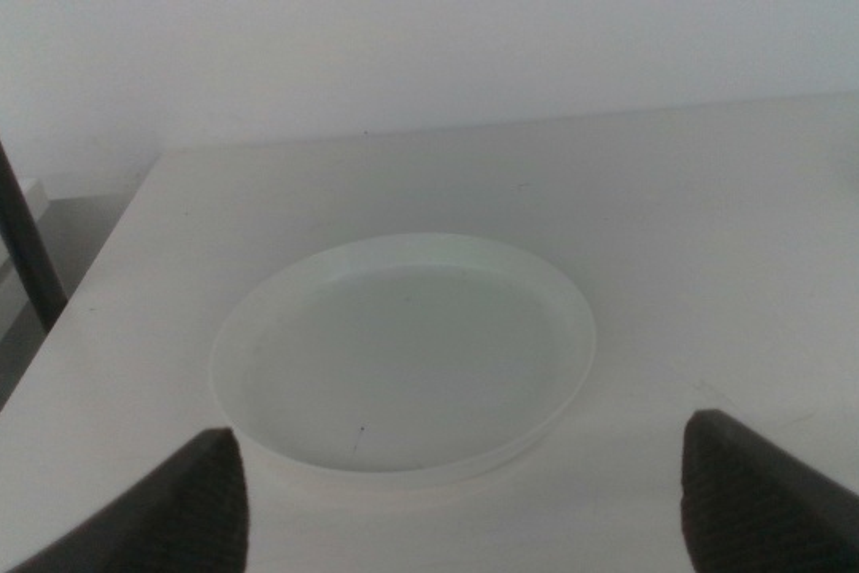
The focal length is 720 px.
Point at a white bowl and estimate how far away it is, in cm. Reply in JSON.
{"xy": [401, 357], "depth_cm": 36.4}
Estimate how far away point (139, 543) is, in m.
0.082
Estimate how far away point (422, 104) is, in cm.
61.3
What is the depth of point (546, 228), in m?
0.471
